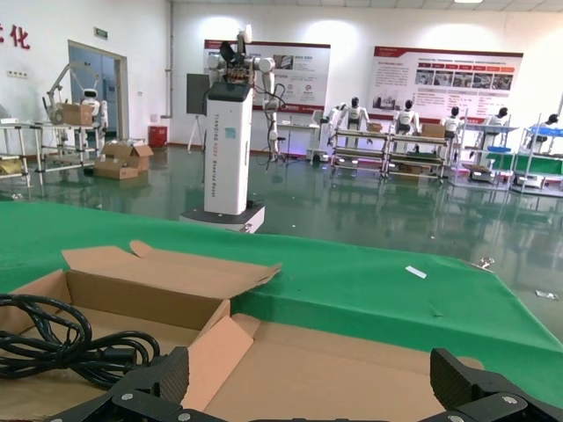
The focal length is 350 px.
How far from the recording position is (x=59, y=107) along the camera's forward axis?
458.6 centimetres

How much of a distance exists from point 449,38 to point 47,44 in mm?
6150

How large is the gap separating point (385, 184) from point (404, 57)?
2.352 metres

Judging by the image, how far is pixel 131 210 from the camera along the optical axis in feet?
11.390

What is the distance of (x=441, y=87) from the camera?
5852mm

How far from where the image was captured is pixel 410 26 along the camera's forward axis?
574.4 centimetres

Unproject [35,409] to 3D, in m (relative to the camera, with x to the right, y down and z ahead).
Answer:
(-0.231, 0.183, 0.318)

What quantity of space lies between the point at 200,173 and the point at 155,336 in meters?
4.928

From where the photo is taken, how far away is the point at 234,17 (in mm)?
6225

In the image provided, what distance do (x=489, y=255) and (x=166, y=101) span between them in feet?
20.706

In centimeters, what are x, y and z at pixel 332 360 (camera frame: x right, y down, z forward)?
(5.9, 17.7, 41.4)

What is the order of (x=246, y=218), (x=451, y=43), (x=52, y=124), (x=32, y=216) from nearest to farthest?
(x=32, y=216) → (x=246, y=218) → (x=52, y=124) → (x=451, y=43)

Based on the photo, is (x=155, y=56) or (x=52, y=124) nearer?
(x=52, y=124)

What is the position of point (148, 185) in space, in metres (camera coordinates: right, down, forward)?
(-1.741, -0.361, 4.430)

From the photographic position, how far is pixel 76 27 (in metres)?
5.070

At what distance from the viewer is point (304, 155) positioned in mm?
6398

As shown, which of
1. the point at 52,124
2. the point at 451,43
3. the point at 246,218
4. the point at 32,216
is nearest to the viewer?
the point at 32,216

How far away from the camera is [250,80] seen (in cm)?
257.8

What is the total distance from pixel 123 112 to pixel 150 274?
6.497 metres

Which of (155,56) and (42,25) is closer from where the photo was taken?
(42,25)

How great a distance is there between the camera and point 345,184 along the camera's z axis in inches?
200.56

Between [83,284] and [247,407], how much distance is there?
12.01 inches

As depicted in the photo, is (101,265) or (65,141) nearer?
(101,265)
